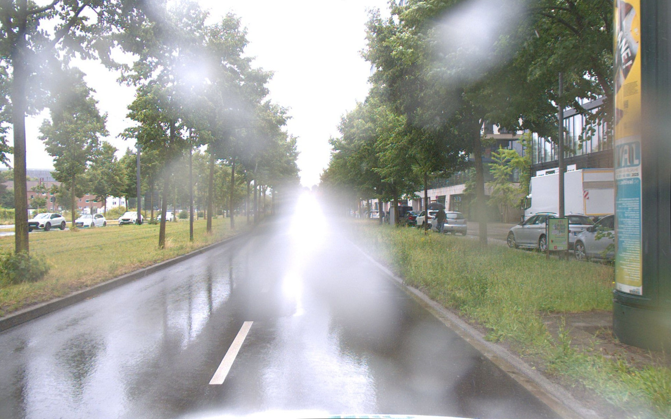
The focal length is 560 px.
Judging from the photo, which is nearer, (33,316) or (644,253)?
(644,253)

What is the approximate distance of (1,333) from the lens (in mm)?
7125

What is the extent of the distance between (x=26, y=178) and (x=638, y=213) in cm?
1026

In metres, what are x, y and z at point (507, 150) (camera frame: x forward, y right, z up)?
(52.43, 15.51, 4.90)

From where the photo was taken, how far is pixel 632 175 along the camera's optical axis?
638cm

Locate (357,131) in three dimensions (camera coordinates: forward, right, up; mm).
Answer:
(37970, 1123, 4768)

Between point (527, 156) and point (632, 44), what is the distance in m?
48.8

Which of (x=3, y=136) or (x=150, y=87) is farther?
(x=3, y=136)

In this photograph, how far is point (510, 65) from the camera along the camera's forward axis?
1194cm

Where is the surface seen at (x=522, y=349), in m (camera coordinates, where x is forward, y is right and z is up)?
(6.10, 1.96, -1.48)

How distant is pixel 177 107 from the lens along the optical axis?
1953 cm

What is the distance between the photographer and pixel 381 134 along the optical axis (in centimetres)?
3159

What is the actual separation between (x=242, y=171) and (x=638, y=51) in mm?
44368

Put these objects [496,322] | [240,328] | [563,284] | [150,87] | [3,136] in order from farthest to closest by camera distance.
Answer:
[3,136], [150,87], [563,284], [240,328], [496,322]

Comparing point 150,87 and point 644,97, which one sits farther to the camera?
point 150,87

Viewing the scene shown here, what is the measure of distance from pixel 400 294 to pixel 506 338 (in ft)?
24.1

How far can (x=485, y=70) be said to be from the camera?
43.3ft

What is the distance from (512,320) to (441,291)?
132 inches

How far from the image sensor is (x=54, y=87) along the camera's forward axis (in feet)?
36.0

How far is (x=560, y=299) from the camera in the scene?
882cm

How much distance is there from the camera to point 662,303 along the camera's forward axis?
19.8 ft

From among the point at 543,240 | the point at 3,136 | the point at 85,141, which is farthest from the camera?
the point at 85,141

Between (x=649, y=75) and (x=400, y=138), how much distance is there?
20.0 m
